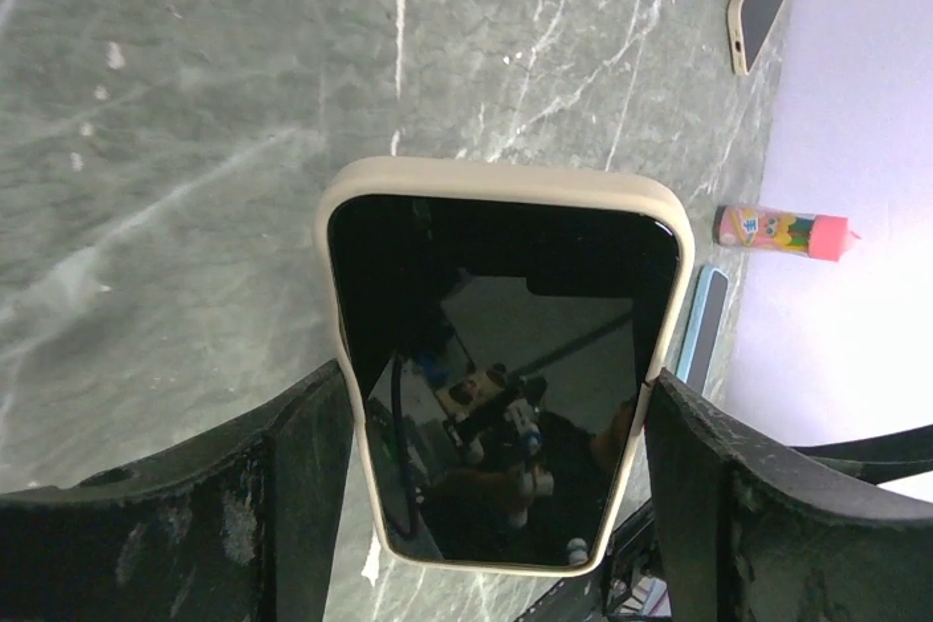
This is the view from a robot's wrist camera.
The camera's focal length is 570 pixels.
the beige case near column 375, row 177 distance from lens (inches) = 4.1
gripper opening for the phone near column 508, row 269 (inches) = 2.8
